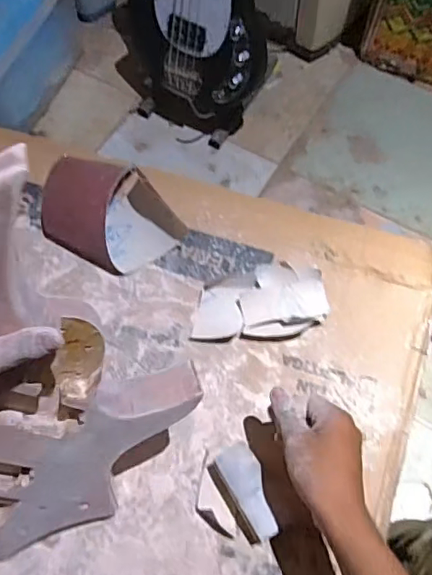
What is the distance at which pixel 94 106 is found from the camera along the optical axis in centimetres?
131.9

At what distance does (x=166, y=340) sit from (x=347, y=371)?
8.35 inches

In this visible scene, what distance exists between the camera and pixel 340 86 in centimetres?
133.0

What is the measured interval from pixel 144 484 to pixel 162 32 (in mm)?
922

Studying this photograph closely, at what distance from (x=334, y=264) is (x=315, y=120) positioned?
0.741m

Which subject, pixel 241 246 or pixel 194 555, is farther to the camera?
pixel 241 246

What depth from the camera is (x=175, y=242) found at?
674 mm

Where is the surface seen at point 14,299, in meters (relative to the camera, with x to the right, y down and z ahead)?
(-0.132, 0.008, 0.347)

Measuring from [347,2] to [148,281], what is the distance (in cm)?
96.1

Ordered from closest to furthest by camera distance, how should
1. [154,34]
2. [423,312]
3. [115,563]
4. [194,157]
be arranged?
[115,563] → [423,312] → [154,34] → [194,157]

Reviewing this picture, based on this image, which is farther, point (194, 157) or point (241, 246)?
point (194, 157)

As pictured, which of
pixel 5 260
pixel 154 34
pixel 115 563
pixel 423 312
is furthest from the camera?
pixel 154 34

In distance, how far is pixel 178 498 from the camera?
0.576 metres

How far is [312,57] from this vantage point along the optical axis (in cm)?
136.6

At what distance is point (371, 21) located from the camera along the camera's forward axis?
1.260m

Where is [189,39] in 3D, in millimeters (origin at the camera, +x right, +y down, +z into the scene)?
(-54, -510, 1106)

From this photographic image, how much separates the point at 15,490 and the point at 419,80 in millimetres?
1295

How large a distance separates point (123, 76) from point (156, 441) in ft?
3.400

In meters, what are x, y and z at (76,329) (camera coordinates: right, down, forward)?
(-0.105, 0.031, 0.400)

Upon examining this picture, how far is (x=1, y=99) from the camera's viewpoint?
45.37 inches

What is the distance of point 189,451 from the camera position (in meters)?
0.596

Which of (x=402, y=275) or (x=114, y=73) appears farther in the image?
(x=114, y=73)

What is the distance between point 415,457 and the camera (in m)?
1.007
